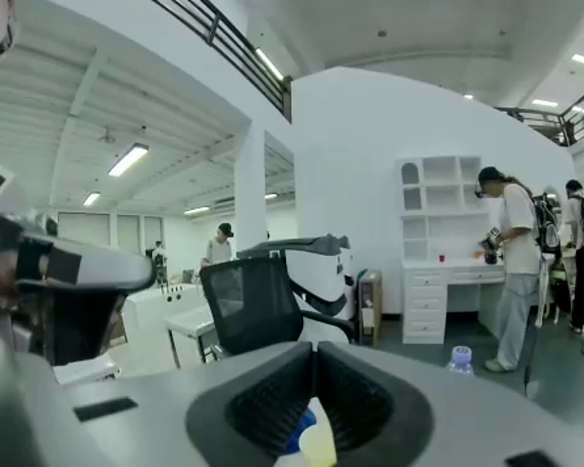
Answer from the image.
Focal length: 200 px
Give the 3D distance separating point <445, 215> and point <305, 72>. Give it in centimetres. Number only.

422.6

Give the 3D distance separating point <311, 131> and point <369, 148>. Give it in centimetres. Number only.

84.5

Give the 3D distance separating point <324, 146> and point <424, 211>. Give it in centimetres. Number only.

148.6

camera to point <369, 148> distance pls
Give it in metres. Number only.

2.179

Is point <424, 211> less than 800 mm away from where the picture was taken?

No.

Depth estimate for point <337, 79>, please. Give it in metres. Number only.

2.377

